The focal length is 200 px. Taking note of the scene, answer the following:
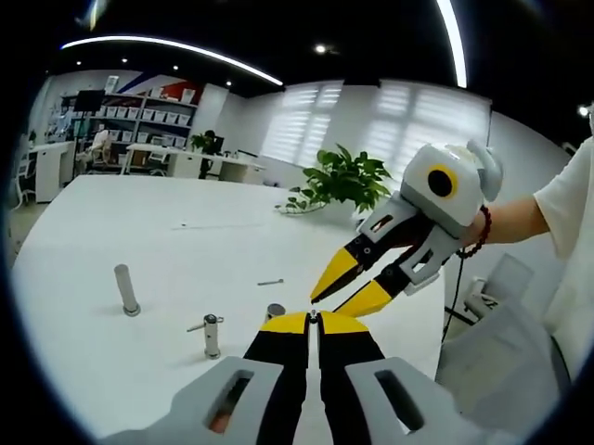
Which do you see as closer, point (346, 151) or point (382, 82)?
point (346, 151)

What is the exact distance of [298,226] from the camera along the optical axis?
685 millimetres

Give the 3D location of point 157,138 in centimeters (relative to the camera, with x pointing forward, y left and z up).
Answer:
(326.7, 365.3, 208.6)

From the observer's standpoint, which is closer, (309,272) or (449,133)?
(309,272)

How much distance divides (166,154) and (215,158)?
1.72 metres

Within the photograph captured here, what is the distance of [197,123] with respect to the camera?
157.49 inches

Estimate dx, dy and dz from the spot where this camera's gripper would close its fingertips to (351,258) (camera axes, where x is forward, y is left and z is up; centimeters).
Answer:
(3.4, -2.9, 3.3)

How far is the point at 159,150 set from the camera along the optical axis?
2199 mm

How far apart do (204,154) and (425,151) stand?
3412 millimetres

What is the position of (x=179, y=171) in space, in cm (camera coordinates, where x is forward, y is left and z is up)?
(229.5, 188.2, 77.7)

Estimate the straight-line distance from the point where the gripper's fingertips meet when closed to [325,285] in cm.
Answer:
3.3

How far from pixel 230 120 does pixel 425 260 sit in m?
5.97

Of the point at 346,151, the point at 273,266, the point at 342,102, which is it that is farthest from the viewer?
the point at 342,102

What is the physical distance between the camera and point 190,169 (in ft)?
7.84

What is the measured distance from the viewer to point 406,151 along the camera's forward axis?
7.244ft

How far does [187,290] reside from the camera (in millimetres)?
237

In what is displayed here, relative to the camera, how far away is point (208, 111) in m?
4.10

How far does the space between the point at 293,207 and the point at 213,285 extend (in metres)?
0.54

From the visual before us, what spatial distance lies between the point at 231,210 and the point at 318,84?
377.1cm

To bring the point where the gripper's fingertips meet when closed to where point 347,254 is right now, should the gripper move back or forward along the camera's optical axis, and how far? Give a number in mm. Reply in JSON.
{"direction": "forward", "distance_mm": 37}

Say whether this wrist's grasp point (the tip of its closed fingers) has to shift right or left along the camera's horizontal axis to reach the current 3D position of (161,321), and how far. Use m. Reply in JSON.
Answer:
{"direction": "left", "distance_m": 0.184}

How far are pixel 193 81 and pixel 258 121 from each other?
7.673 feet

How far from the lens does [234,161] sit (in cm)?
304.6

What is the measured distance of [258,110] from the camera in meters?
4.44

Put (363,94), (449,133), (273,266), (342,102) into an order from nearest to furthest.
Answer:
(273,266)
(449,133)
(363,94)
(342,102)

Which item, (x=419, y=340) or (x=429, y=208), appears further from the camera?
(x=419, y=340)

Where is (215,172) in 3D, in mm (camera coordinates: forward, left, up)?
(4025, 2170, 1217)
